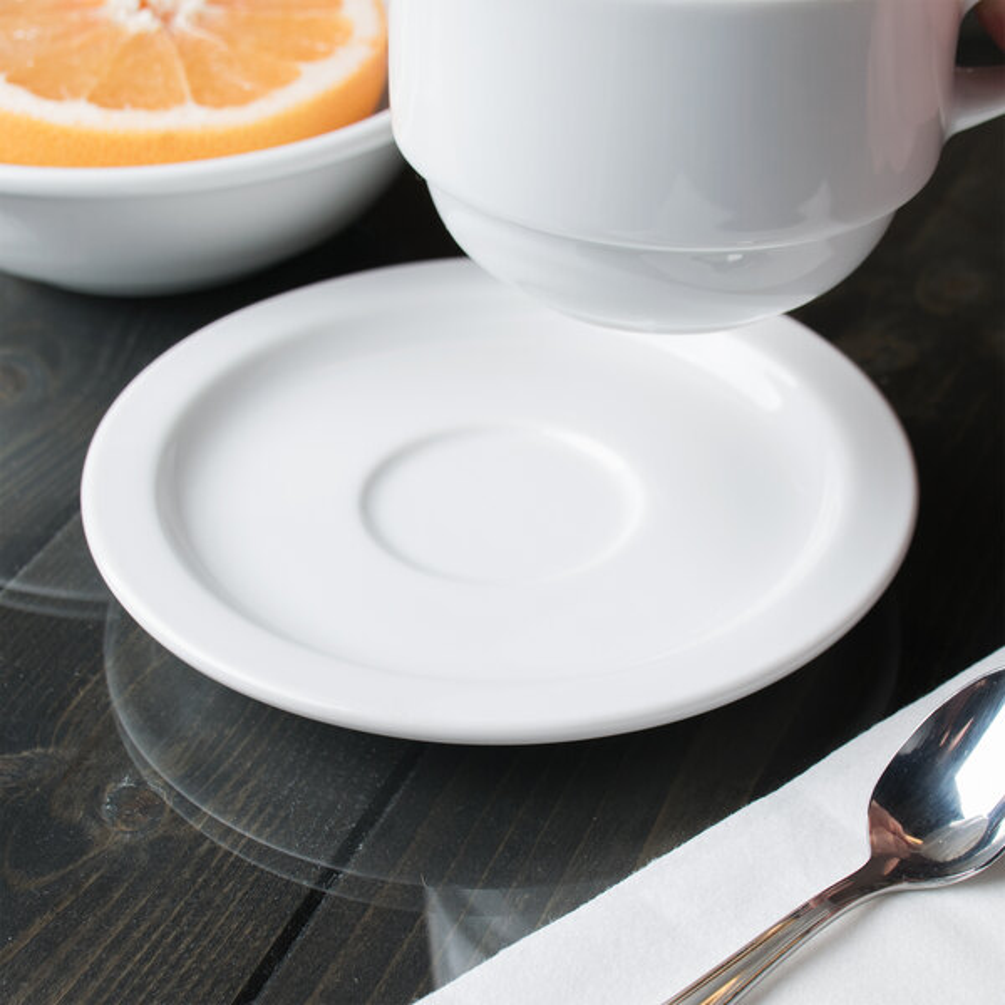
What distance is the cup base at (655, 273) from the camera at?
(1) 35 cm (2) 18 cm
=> 1
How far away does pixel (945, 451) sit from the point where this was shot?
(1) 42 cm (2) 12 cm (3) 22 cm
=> 1
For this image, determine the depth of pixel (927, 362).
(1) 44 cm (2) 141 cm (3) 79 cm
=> 1
